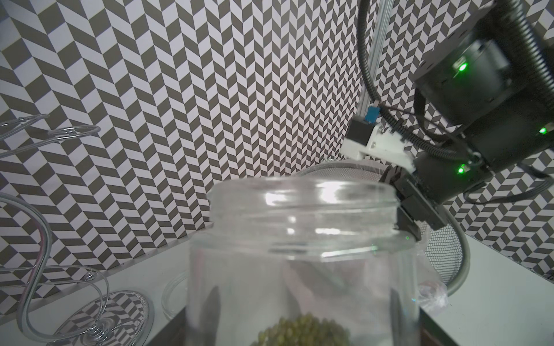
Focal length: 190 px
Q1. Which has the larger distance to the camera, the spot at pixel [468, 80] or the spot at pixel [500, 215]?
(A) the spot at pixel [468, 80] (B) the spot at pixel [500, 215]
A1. B

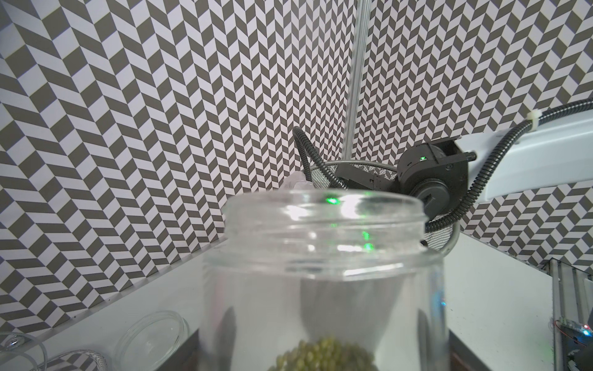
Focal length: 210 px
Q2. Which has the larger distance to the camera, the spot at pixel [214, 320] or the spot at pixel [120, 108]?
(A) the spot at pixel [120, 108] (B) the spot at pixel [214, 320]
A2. A

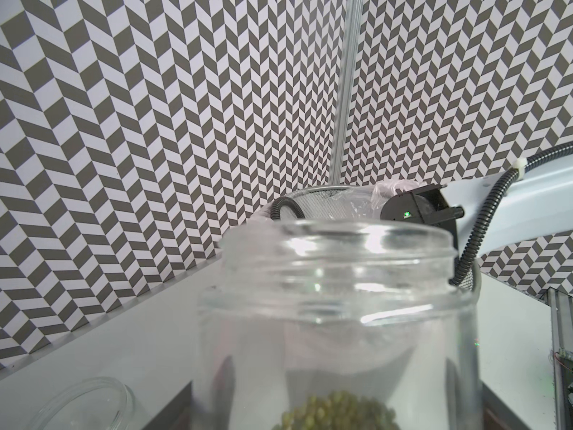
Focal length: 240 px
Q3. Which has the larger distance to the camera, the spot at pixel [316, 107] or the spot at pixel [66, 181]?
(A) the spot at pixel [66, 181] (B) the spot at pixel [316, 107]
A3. B

